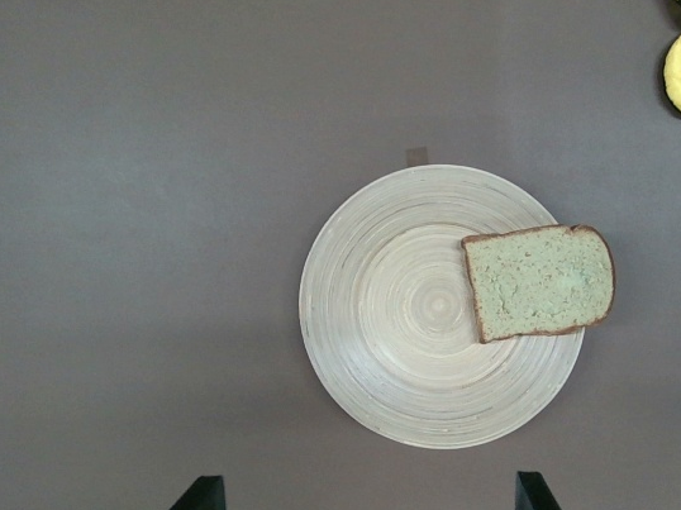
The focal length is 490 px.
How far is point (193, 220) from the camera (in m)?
0.56
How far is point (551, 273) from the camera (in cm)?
48.4
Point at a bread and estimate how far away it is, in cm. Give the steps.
Position in the image: (542, 280)
Edge pixels: (472, 291), (614, 272)
Size in pixels = √((614 − 472)² + (291 − 272)²) = 143 px
Actual size ≈ 13.9 cm
Depth = focal length × actual size ÷ size in pixels = 490 × 13.9 ÷ 143 = 47.6 cm
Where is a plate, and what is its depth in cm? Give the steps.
Position in the image: (395, 352)
Edge pixels: (401, 171), (471, 445)
Size in pixels = √((471 − 401)² + (445 − 171)²) = 283 px
Actual size ≈ 29.8 cm
Depth = focal length × actual size ÷ size in pixels = 490 × 29.8 ÷ 283 = 51.6 cm
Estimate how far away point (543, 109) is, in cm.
52.1
